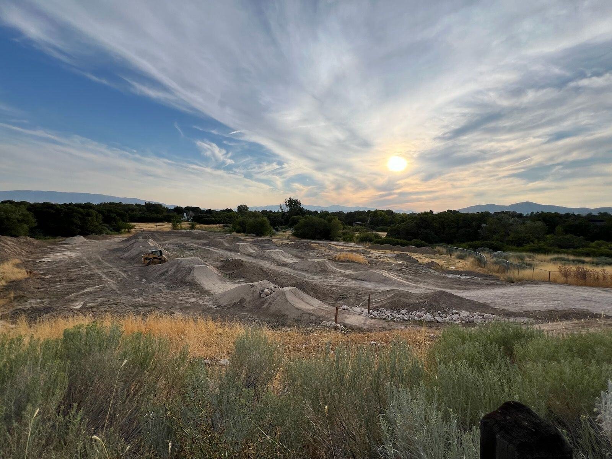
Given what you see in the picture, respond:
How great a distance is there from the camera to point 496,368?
136 inches

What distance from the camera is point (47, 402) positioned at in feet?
9.18

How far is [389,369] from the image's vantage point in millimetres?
3602

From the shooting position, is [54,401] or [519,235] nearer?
[54,401]

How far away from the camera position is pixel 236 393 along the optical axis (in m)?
3.31

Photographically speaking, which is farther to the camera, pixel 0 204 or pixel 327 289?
pixel 0 204

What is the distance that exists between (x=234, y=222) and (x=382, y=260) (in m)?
43.9

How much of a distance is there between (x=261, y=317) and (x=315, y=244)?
32965 mm

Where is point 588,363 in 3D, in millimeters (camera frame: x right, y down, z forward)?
(3450, 1640, 3797)

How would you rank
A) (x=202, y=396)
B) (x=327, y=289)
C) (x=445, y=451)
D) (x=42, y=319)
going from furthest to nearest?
1. (x=327, y=289)
2. (x=42, y=319)
3. (x=202, y=396)
4. (x=445, y=451)

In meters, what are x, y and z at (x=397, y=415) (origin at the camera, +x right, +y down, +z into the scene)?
(0.71, 1.45, 2.44)

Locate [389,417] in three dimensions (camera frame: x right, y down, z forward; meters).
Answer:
(0.69, 1.55, 2.57)

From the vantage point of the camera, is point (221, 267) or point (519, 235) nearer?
point (221, 267)

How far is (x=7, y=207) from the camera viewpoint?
40.5 metres

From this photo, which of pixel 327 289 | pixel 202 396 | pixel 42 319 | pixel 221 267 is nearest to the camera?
pixel 202 396

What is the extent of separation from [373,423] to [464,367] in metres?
1.12

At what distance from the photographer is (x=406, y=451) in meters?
2.27

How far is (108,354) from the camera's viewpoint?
141 inches

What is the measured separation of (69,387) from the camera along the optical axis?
3.17 meters

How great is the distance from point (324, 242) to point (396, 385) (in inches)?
1915

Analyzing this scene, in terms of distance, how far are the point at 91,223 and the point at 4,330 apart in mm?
48680

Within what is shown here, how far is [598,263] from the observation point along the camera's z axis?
29531 mm

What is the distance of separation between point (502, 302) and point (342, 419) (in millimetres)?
17818
